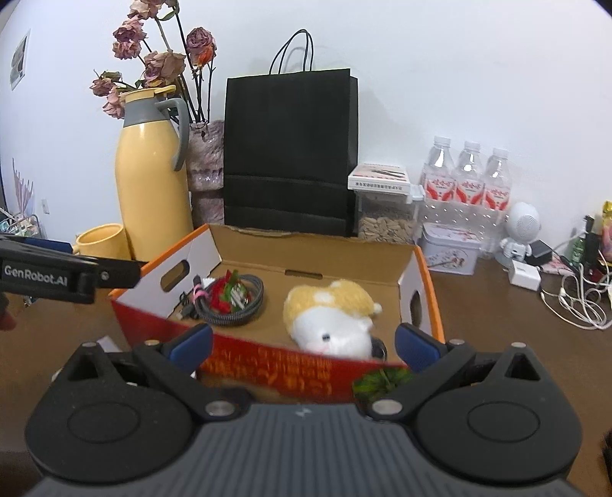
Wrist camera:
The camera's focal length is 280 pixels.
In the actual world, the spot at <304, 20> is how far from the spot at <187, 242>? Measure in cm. 51 cm
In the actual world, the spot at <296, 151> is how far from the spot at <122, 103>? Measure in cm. 38 cm
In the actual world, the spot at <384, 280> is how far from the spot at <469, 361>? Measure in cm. 34 cm
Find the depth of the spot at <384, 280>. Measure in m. 0.41 m
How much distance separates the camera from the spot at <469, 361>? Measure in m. 0.07 m
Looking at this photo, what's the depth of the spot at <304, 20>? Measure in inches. 18 in
